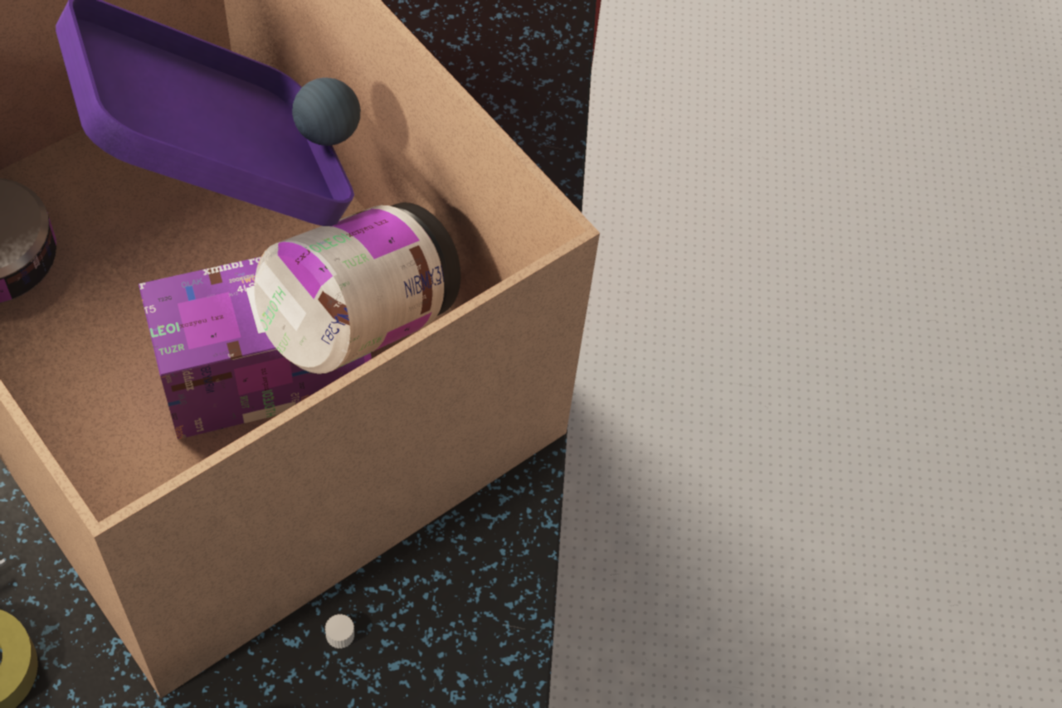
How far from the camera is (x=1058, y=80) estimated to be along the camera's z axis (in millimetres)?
2224

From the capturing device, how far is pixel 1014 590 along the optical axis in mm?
1802

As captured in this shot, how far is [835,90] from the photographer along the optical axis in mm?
2188

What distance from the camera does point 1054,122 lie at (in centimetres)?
218.3

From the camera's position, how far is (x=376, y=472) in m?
0.867

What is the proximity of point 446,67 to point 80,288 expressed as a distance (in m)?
0.319

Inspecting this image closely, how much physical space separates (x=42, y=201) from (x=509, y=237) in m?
0.366

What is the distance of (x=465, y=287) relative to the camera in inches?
39.87

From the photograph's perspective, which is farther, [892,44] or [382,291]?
[892,44]

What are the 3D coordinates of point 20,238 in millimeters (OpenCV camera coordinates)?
(-333, -76, 1020)

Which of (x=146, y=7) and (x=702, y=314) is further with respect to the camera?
(x=702, y=314)

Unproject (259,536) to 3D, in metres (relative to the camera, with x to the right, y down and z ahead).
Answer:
(-0.144, 0.097, 0.830)

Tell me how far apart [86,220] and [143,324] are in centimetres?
9.7

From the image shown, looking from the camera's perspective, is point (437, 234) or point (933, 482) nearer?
point (437, 234)

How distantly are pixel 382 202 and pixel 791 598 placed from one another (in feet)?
2.977

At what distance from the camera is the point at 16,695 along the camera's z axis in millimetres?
887

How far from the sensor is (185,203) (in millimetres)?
1086
